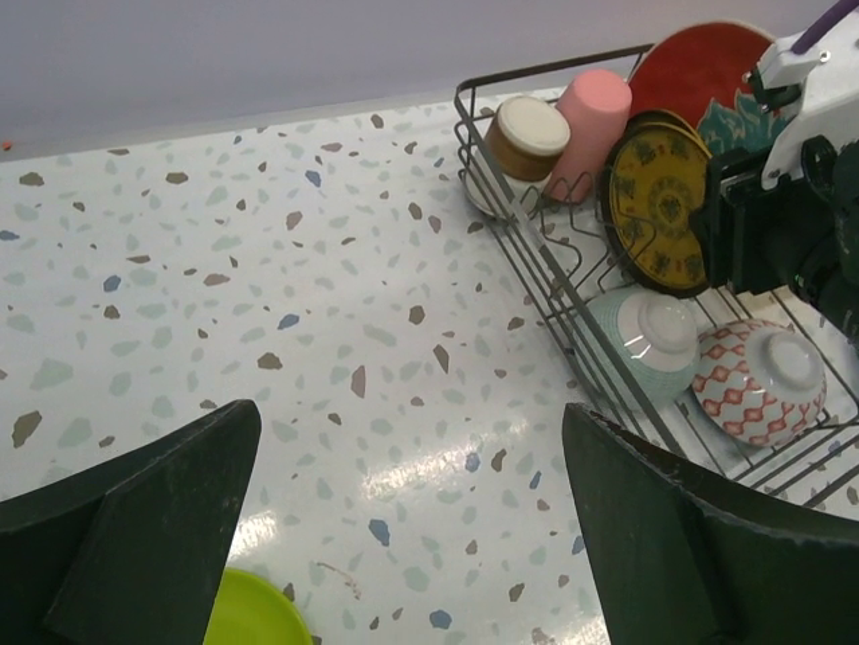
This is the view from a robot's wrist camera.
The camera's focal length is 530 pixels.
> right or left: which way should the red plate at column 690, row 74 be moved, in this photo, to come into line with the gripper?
left
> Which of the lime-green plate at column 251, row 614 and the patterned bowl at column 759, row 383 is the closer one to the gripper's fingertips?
the lime-green plate
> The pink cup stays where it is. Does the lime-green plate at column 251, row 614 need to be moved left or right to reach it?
right
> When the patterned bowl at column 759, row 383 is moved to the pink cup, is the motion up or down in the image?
up
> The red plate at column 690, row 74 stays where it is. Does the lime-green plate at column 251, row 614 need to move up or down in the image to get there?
up
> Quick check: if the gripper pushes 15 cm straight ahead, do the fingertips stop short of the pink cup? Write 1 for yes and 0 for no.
1
